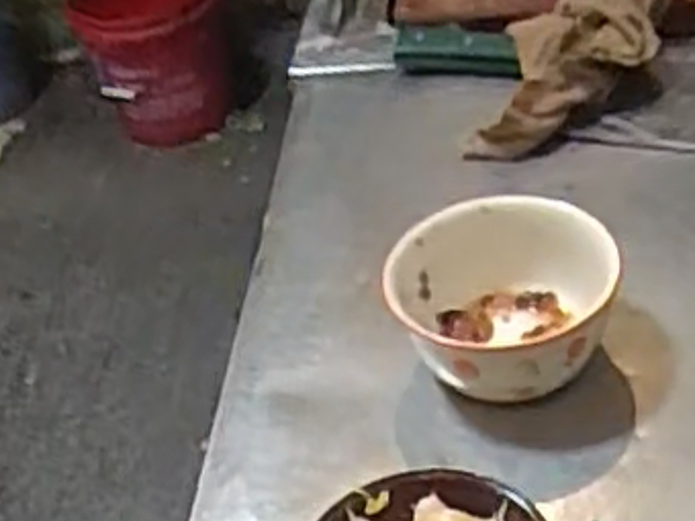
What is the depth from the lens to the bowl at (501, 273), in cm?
67.4
